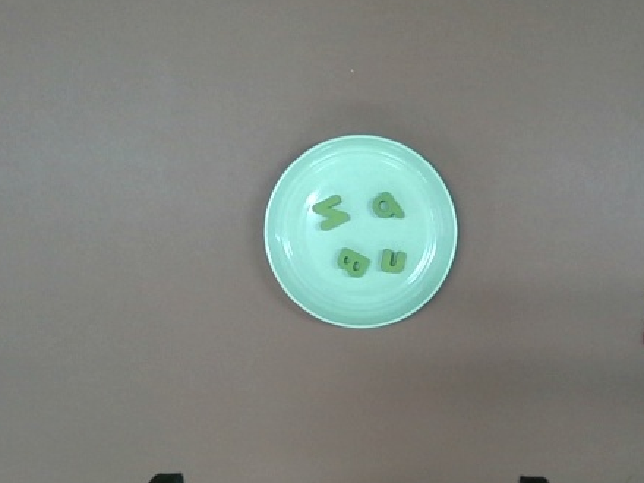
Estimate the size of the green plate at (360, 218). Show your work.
Actual size ≈ 19.9 cm
Edges: (360, 135), (360, 327)
Size in the image = 327 − 135 = 192 px
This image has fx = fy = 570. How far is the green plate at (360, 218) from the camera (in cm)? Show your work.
Depth = focal length × actual size / size in the image = 570 × 19.9 / 192 = 59.1 cm
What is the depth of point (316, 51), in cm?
58.5
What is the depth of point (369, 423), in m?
0.64
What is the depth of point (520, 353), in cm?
64.8
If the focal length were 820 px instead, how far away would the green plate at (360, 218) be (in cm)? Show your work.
Depth = focal length × actual size / size in the image = 820 × 19.9 / 192 = 85.0 cm
